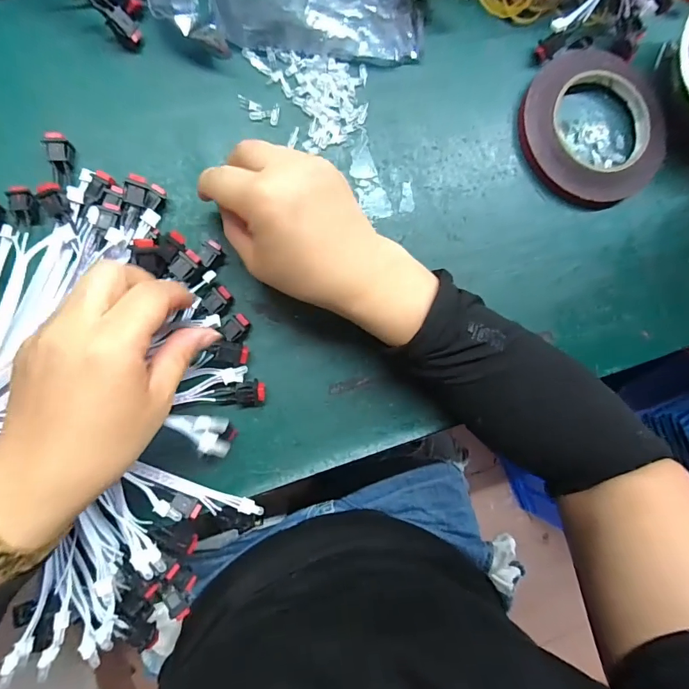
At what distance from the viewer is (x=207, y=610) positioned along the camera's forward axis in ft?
1.124

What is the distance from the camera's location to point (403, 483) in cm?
41.5

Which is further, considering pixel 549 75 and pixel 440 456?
pixel 440 456

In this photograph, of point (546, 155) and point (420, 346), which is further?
point (546, 155)

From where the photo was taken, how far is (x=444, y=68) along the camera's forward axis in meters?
0.320

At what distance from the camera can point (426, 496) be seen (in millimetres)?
419

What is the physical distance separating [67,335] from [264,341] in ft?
0.417

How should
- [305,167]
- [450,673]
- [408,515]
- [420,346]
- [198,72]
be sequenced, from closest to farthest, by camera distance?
[450,673] → [305,167] → [420,346] → [198,72] → [408,515]

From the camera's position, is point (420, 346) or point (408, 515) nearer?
point (420, 346)

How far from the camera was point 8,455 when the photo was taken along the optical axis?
19.1cm

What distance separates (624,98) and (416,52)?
0.178 meters

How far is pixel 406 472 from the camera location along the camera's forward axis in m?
0.422

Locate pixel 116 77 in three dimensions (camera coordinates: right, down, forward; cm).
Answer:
(-15.7, -18.4, 28.4)

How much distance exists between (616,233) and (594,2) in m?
0.171

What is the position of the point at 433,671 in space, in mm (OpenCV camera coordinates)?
(39, 142, 179)

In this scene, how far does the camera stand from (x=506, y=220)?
1.073ft

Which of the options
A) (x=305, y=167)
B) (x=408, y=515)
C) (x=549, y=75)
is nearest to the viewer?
(x=305, y=167)

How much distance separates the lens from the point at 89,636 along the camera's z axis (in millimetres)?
262

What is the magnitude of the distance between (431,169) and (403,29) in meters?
0.104

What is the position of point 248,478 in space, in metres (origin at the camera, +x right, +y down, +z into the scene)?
(-0.066, 0.093, 0.285)

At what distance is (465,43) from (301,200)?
0.230m

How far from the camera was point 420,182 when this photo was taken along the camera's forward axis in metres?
0.317

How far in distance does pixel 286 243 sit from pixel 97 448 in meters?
0.134
